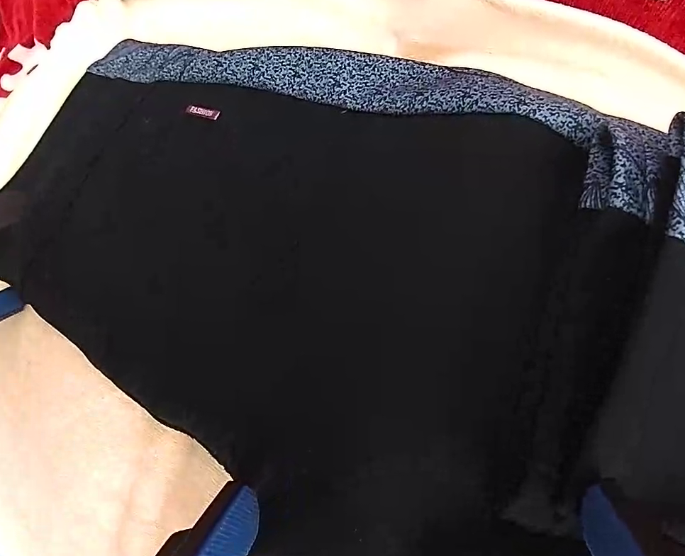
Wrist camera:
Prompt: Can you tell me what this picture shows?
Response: It shows a black garment with a speckled blue-grey band along its top edge, lying on a pale cloth, with blue-padded gripper tips at the bottom of the view.

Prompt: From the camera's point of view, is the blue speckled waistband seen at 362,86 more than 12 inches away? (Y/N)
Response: N

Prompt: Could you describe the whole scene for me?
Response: A black piece of clothing with a patterned blue-grey band and a small dark red tag is spread over a cream-coloured cloth, with some folds on its right side. Bright red material shows in the upper corners, and there is pale fringe at the upper left. Blue-padded gripper tips reach in from the bottom edge.

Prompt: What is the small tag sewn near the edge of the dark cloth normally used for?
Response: A tag like that is normally used to show a brand or to decorate a piece of clothing.

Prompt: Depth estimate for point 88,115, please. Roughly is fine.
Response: Point 88,115 sits about 10 inches away.

